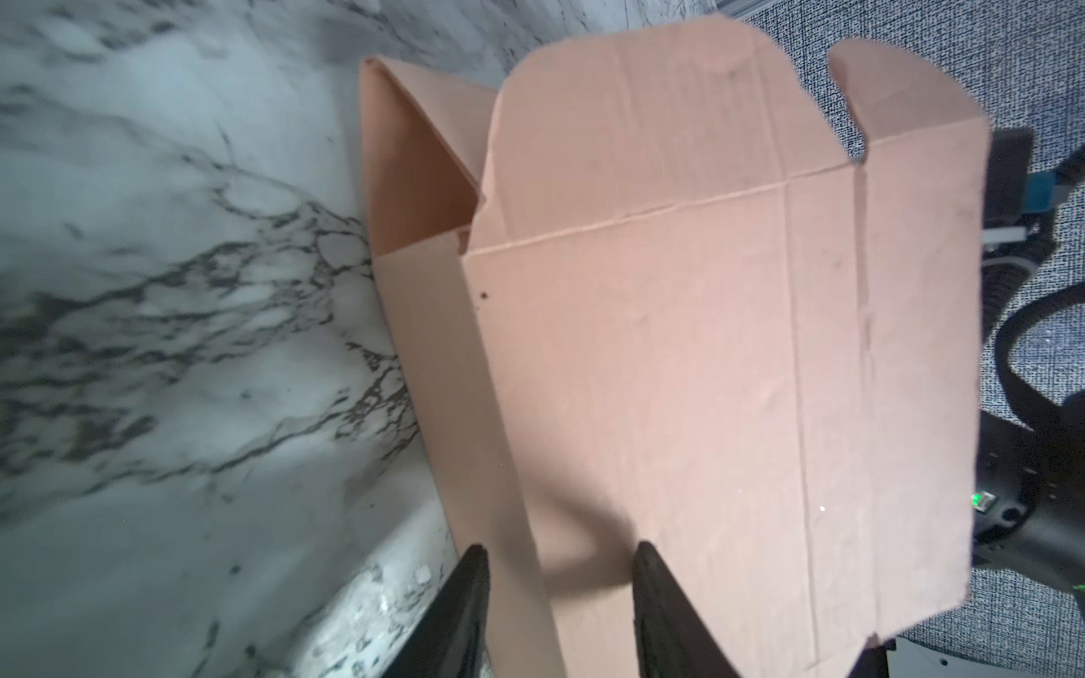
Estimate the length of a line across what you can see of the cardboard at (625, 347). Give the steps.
Actual size: about 16.6 cm
Edge pixels: (396, 347), (979, 347)
Apparent size = 979 - 396 = 583 px
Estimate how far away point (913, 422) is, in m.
0.11
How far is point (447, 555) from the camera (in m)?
0.12
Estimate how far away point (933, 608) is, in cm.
13.2
